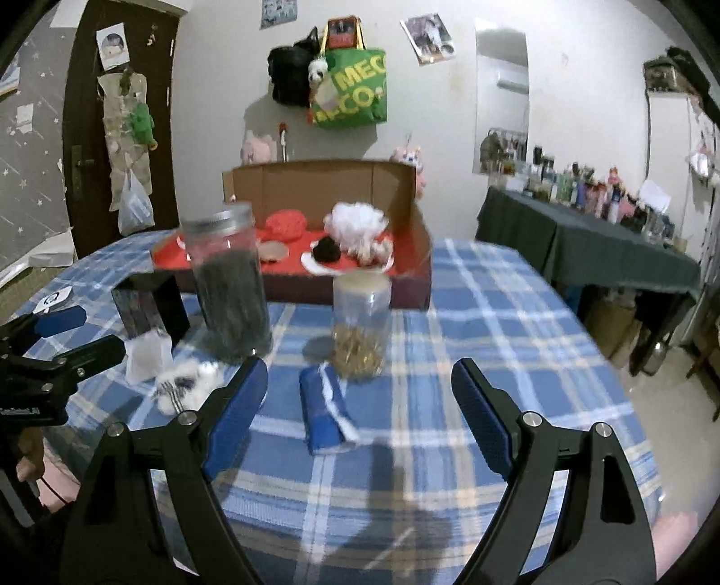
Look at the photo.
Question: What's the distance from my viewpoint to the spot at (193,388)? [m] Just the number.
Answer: 0.173

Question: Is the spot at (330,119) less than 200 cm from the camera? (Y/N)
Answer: Y

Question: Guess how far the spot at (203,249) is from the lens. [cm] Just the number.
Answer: 16.8

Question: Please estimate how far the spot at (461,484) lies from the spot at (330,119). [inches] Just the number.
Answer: 49.5

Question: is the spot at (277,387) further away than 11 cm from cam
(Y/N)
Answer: Y

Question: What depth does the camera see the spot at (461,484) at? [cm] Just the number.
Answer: 12.6

